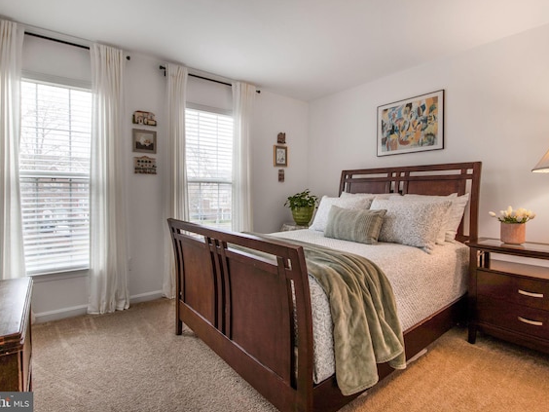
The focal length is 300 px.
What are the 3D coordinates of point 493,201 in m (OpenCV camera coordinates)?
(2.00, -0.04, 2.73)

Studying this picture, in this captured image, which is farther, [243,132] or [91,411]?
[243,132]

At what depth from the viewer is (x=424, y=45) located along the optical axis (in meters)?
2.78

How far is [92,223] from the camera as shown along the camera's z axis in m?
2.85

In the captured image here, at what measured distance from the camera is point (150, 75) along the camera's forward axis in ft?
10.5

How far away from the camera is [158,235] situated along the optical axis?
3286mm

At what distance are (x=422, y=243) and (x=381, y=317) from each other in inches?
40.5

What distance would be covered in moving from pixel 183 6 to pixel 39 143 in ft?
5.68

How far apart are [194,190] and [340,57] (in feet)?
7.00

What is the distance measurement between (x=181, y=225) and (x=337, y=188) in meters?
2.51

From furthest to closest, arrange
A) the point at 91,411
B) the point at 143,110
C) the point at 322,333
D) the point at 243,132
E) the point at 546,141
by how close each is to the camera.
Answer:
the point at 243,132
the point at 143,110
the point at 546,141
the point at 91,411
the point at 322,333

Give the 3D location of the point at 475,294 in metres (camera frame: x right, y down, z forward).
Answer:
(1.53, 0.67, 2.28)

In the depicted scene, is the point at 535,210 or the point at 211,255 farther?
the point at 535,210

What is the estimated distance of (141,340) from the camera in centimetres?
237

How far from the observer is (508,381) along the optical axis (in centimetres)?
183

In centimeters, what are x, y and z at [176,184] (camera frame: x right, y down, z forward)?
(-105, -23, 325)

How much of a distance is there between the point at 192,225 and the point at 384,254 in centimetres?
133

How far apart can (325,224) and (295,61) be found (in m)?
1.74

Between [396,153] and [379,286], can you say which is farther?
[396,153]

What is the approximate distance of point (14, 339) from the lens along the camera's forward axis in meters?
0.89

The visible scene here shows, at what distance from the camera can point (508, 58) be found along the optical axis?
2.62m

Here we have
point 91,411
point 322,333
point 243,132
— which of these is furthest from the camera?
point 243,132

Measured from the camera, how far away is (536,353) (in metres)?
2.15
